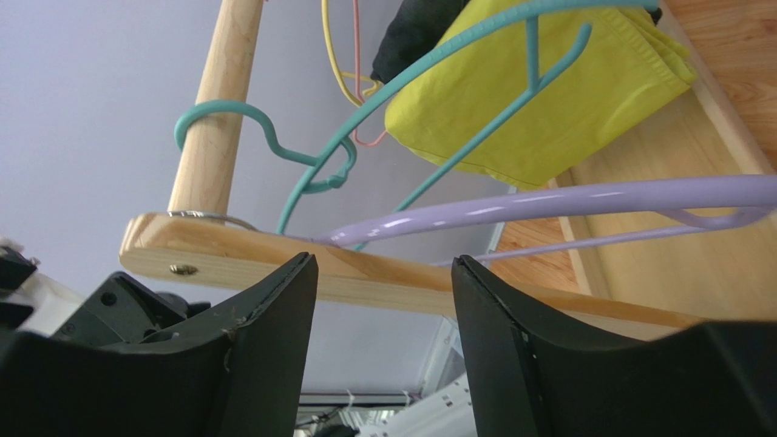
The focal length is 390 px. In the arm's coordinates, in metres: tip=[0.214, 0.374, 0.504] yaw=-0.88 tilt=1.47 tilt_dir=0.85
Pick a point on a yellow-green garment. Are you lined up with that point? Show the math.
Yellow-green garment: pixel (629, 73)
Spot straight below the gripper: right of the picture
Error right in the picture ~ 0.004 m
Error up in the picture ~ 0.273 m
Picture right, in the arm's axes = (cos(yaw), sin(yaw)) = (cos(-0.88), sin(-0.88)) = (0.637, -0.771)
Picture up, in the arm's axes = (-sin(yaw), cos(yaw)) = (0.771, 0.637)
Move = error right * picture right + error up * picture up = 0.004 * (0.637, -0.771) + 0.273 * (0.771, 0.637) = (0.213, 0.171) m
Goal = tip + move = (0.214, 0.374) + (0.213, 0.171) = (0.427, 0.545) m
Distance to move = sqrt(0.213**2 + 0.171**2) = 0.273 m
Lined up (within 0.02 m)? 0.273 >= 0.02, so no
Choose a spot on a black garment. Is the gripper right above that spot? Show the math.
Black garment: pixel (425, 19)
Spot straight below the gripper: right of the picture
Error right in the picture ~ -0.099 m
Error up in the picture ~ 0.356 m
Picture right, in the arm's axes = (cos(yaw), sin(yaw)) = (cos(-0.88), sin(-0.88)) = (0.637, -0.771)
Picture up, in the arm's axes = (-sin(yaw), cos(yaw)) = (0.771, 0.637)
Move = error right * picture right + error up * picture up = -0.099 * (0.637, -0.771) + 0.356 * (0.771, 0.637) = (0.211, 0.303) m
Goal = tip + move = (0.214, 0.374) + (0.211, 0.303) = (0.425, 0.677) m
Distance to move = sqrt(0.211**2 + 0.303**2) = 0.369 m
Lined up (within 0.02 m)? 0.369 >= 0.02, so no
